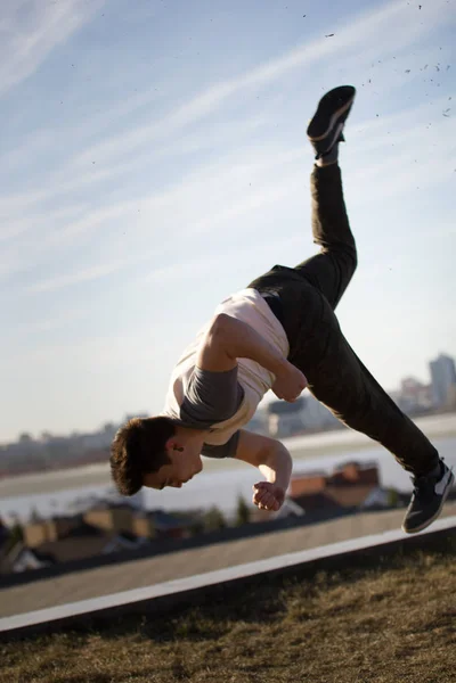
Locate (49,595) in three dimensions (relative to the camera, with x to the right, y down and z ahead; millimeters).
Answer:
(-1375, 1964, 6324)

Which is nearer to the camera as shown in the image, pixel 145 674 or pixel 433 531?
pixel 145 674

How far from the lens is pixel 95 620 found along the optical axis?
16.5 ft

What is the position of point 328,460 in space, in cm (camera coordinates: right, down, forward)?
(384, 454, 3127)

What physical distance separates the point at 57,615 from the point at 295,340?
2539 millimetres

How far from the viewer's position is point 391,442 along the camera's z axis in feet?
14.1

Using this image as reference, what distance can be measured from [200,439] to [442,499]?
168cm

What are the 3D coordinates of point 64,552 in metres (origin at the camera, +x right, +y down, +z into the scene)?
(-3.20, 4.14, 16.06)

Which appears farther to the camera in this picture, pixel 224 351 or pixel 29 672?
pixel 29 672

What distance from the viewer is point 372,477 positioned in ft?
57.1

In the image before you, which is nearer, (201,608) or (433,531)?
(201,608)

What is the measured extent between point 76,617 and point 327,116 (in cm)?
328

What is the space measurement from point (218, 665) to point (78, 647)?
3.29 feet

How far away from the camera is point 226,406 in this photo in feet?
10.5

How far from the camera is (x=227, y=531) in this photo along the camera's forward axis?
9.02 m

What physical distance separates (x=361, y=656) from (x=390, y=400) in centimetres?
128

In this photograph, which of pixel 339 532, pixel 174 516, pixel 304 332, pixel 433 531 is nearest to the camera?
pixel 304 332

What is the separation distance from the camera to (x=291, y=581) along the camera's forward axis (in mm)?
5609

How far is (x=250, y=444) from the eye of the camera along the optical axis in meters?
3.89

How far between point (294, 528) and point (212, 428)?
5.68m

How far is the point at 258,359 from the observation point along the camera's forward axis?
3.04 meters

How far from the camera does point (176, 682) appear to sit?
154 inches

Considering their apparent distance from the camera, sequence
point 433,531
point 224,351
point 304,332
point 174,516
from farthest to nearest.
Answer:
point 174,516 → point 433,531 → point 304,332 → point 224,351
